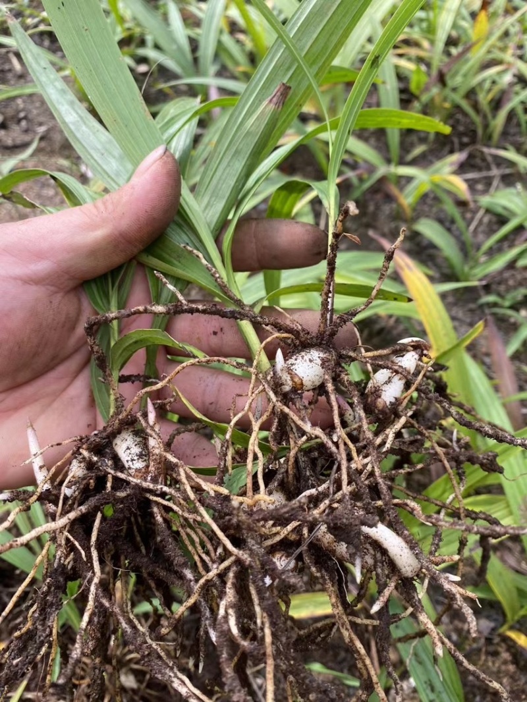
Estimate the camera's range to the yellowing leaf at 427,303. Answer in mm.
388 mm

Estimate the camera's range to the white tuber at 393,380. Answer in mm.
285 mm

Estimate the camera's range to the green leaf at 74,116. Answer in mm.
317 mm

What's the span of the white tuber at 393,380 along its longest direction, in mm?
37 mm

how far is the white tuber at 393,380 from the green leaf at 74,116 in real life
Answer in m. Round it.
0.20 m

